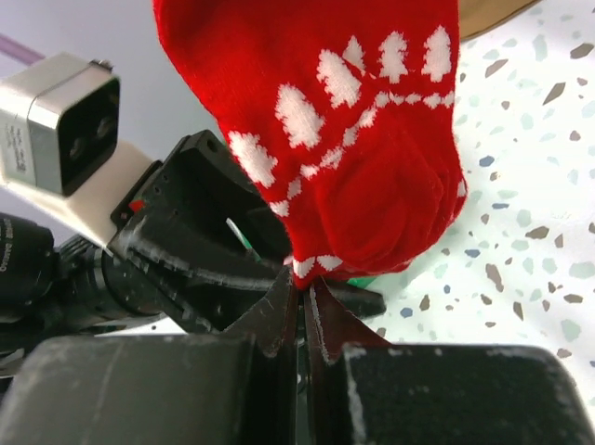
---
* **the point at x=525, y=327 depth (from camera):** 35.6 centimeters.
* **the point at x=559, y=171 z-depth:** 35.9 centimeters.
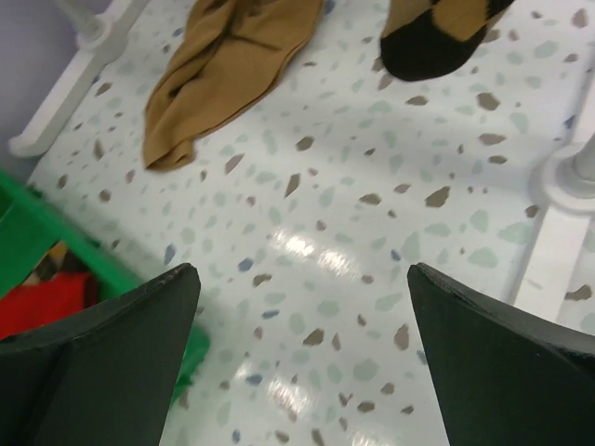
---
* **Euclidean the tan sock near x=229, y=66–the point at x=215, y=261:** 22.2 centimeters.
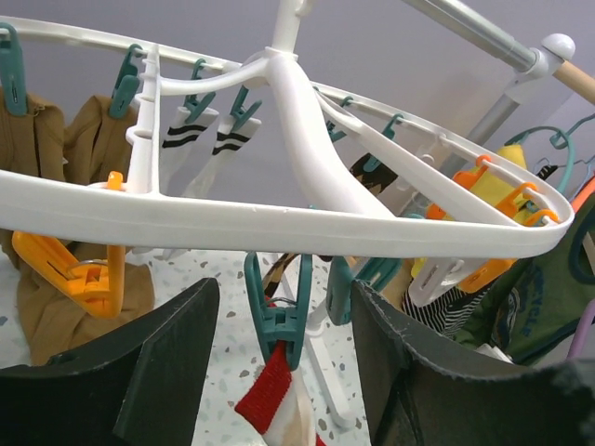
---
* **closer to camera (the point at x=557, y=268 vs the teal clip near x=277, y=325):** The teal clip near x=277, y=325.
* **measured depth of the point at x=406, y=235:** 14.6 centimeters.
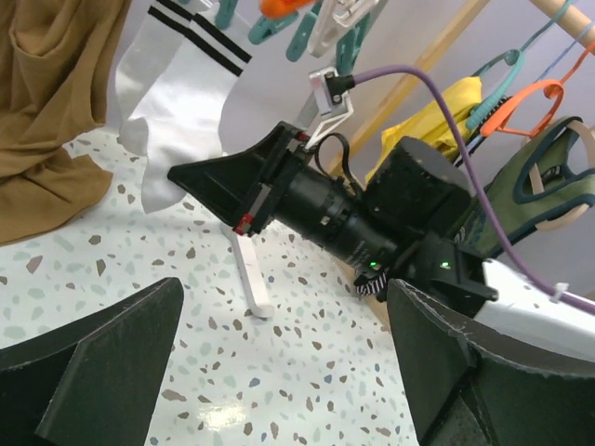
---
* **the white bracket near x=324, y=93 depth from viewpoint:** 28.7 centimeters.
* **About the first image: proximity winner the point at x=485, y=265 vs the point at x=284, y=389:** The point at x=284, y=389.
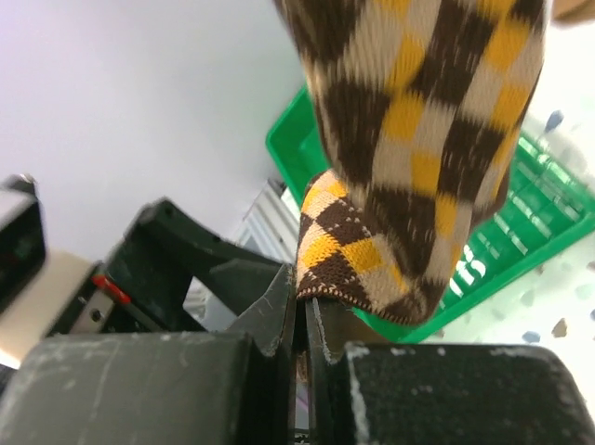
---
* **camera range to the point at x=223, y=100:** 50.1 centimeters.
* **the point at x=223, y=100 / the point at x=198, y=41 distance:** 8.4 centimeters.
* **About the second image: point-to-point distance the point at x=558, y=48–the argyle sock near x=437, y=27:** 19.1 centimeters.
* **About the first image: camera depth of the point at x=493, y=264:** 38.4 centimeters.
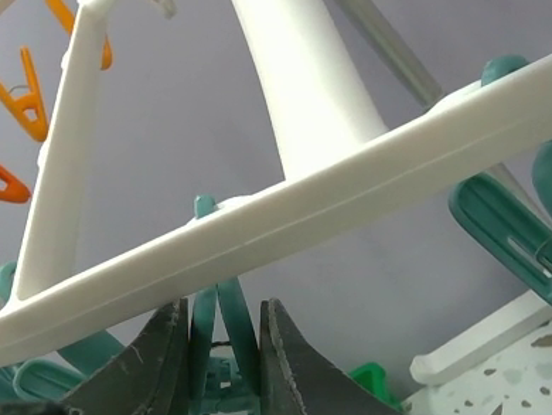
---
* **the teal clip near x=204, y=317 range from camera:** 12.5 centimeters.
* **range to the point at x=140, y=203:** 56.3 centimeters.
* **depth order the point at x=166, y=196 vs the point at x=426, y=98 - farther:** The point at x=166, y=196.
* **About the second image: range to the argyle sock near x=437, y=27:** 21.6 centimeters.
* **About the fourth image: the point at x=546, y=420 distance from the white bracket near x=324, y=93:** 26.8 centimeters.
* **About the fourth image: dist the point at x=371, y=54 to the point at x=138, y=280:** 61.0 centimeters.
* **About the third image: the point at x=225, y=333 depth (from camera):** 61.8 centimeters.
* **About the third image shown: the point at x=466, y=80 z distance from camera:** 69.8 centimeters.
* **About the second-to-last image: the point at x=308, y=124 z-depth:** 56.8 centimeters.
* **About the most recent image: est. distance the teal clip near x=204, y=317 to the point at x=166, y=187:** 44.6 centimeters.
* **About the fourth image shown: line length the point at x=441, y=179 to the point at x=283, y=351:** 41.4 centimeters.
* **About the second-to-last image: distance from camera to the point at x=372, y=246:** 12.0 centimeters.
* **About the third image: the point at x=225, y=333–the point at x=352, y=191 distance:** 52.6 centimeters.
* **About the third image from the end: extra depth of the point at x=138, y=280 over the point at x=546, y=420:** 45.7 centimeters.
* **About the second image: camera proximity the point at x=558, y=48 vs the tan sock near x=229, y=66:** The point at x=558, y=48.
